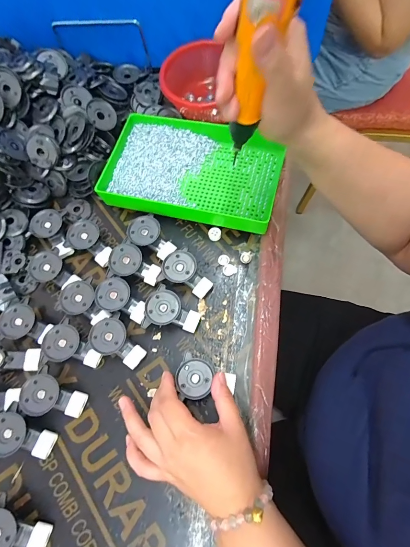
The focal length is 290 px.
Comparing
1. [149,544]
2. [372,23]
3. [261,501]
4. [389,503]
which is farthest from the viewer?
[372,23]

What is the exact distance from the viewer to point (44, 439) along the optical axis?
32.4 cm

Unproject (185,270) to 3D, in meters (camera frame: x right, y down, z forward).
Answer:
(-0.024, -0.001, 0.378)

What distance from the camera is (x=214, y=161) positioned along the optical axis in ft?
1.49

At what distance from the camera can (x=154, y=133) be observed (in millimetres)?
468

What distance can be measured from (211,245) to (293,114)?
0.19 metres

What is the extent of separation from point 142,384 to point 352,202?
0.34m

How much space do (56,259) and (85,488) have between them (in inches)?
10.96

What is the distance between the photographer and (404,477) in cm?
20.6

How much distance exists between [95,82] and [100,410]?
1.561 feet

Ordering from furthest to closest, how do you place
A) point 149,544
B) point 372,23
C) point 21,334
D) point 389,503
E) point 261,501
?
point 372,23, point 21,334, point 149,544, point 261,501, point 389,503

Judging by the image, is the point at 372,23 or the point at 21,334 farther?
the point at 372,23

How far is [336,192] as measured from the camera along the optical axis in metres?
0.35

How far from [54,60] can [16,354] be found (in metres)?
0.42

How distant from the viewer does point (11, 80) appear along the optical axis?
1.399 feet

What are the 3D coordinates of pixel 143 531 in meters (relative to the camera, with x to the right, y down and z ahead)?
(-0.063, 0.269, 0.286)

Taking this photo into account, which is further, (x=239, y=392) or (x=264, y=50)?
(x=239, y=392)

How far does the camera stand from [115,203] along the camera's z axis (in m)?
0.43

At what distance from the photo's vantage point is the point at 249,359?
350 mm

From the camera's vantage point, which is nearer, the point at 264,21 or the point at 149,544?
the point at 264,21

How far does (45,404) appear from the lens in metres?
0.33

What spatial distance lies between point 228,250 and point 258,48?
0.748 ft

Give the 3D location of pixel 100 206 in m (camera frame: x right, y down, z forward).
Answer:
(-0.156, -0.096, 0.459)
